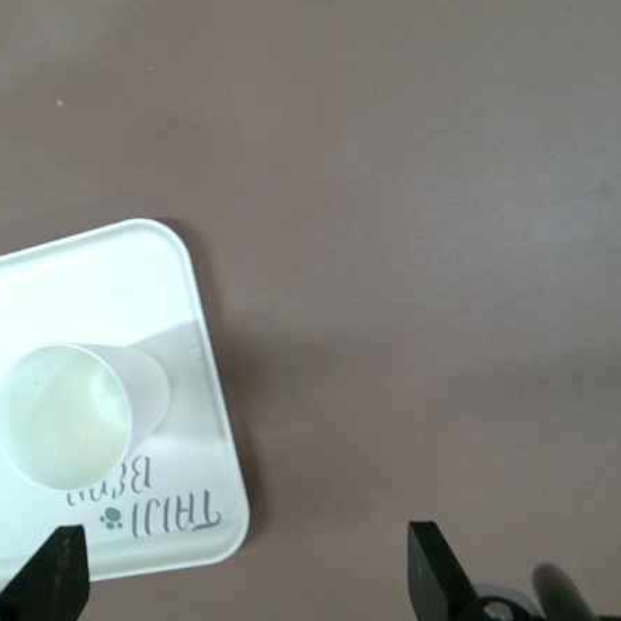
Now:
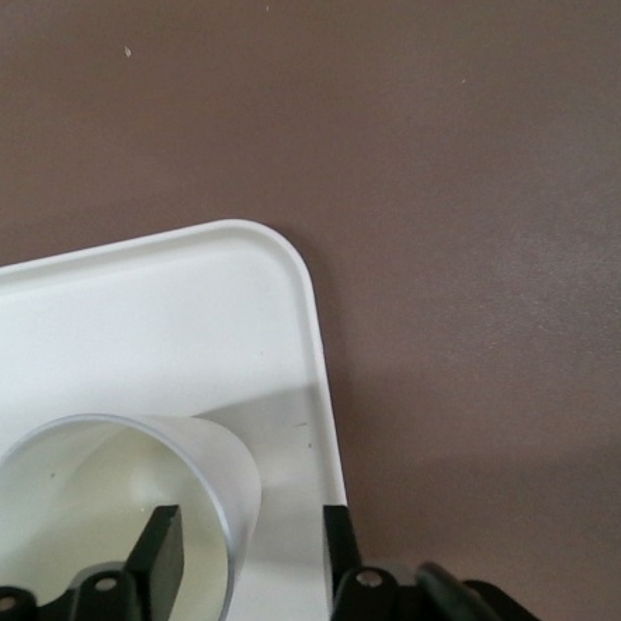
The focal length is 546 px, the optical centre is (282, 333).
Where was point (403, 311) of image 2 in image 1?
[251, 269]
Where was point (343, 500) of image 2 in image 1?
[219, 392]
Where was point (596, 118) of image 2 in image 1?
[363, 135]
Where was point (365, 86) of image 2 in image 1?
[218, 120]
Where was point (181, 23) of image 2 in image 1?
[94, 81]
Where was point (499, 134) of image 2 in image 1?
[304, 148]
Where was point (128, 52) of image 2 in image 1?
[60, 103]
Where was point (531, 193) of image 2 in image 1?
[325, 187]
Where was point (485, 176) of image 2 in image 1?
[296, 177]
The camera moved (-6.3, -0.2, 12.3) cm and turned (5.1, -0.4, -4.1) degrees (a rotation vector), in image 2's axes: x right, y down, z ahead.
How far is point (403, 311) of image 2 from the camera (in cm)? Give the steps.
In image 1: (251, 269)
Lens distortion: small
Corrected for the turn = (251, 269) rotated by (-5.1, 0.4, 4.1) degrees = (258, 316)
Parallax in x = 258 - 403 = -145 px
Pixels from centre = 258 - 282 = -24 px
Depth = (focal length * move right - pixels from centre * move ahead) / parallax = (546 * (-6.3) - (-24) * 12.3) / (-145) = (-3439.8 - (-295.2)) / (-145) = -3144.6 / (-145) = 21.7 cm
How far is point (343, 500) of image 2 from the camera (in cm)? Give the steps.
In image 1: (219, 392)
Lens distortion: small
Corrected for the turn = (219, 392) rotated by (-5.1, 0.4, 4.1) degrees = (216, 437)
Parallax in x = 216 - 343 = -127 px
Pixels from centre = 216 - 282 = -66 px
Depth = (focal length * move right - pixels from centre * move ahead) / parallax = (546 * (-6.3) - (-66) * 12.3) / (-127) = (-3439.8 - (-811.8)) / (-127) = -2628 / (-127) = 20.7 cm
